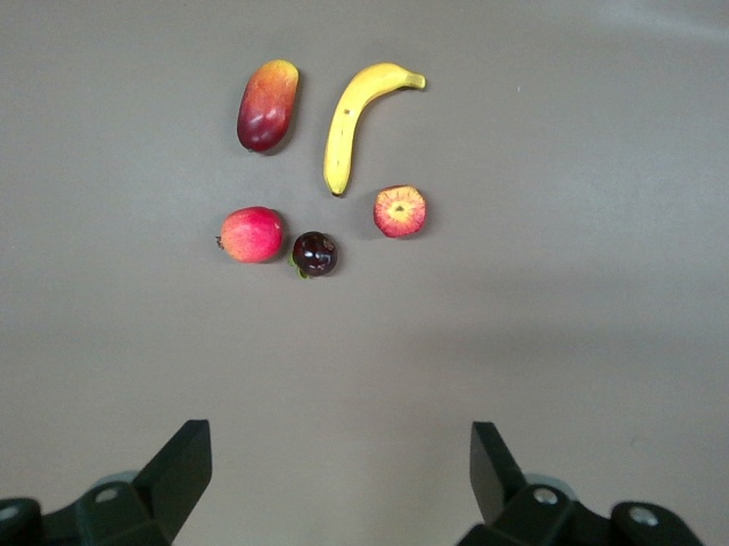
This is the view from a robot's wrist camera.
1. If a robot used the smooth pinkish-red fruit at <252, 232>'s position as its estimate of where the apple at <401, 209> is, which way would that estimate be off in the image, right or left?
left
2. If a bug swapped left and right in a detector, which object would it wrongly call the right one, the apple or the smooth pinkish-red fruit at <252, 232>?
the smooth pinkish-red fruit
